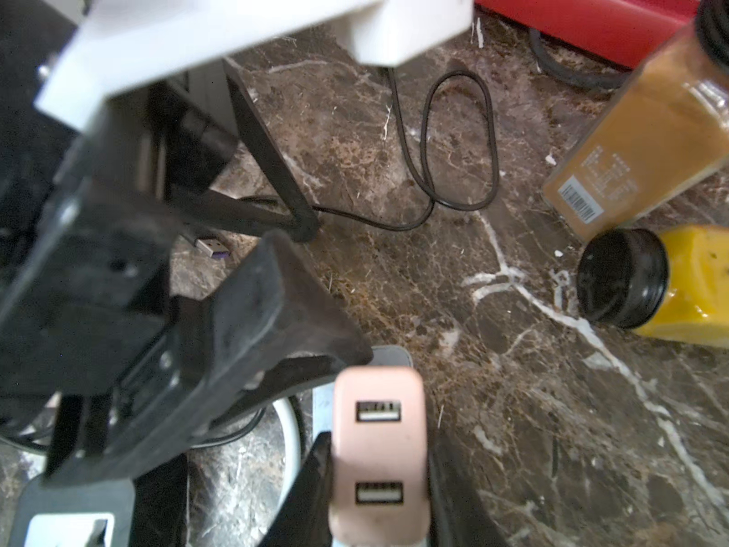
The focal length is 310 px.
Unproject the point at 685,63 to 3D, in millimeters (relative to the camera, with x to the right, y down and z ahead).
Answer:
(102, -62, 91)

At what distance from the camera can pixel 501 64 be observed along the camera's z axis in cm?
20.2

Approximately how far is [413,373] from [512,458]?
0.10 metres

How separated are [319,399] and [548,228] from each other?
0.15 metres

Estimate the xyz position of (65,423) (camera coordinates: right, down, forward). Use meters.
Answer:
(-0.064, 0.030, 0.070)

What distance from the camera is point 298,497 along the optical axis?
2.68 inches

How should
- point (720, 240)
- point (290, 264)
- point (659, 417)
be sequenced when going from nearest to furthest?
1. point (290, 264)
2. point (720, 240)
3. point (659, 417)

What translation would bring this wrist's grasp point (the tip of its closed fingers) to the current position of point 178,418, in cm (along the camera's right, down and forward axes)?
(-4.4, -2.2, -3.1)

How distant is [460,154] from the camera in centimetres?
18.8

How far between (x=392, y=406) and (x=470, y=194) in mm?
138

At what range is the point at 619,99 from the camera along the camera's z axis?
111 millimetres

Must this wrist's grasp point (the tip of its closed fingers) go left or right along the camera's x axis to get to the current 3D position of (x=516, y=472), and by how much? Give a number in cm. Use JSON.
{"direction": "right", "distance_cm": 6.6}

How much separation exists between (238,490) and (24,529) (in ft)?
0.25

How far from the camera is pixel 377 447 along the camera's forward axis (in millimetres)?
79

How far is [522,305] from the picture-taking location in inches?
6.32

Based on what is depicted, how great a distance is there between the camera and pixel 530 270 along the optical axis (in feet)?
0.54

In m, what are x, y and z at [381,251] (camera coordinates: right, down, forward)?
(0.010, -0.012, 0.176)

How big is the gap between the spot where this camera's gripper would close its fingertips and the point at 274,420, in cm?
8.2

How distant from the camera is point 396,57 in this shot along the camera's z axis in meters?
0.07

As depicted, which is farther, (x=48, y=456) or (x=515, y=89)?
(x=515, y=89)

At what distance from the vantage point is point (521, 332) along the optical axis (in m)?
0.16

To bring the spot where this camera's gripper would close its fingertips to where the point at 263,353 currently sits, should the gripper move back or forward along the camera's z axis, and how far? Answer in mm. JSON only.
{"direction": "back", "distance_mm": 36}

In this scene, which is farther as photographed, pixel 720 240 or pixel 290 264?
pixel 720 240

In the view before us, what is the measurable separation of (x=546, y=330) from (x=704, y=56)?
113 millimetres

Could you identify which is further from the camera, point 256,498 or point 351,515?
point 256,498

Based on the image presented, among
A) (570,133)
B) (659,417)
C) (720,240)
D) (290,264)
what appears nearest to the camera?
(290,264)

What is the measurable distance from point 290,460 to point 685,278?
18.4cm
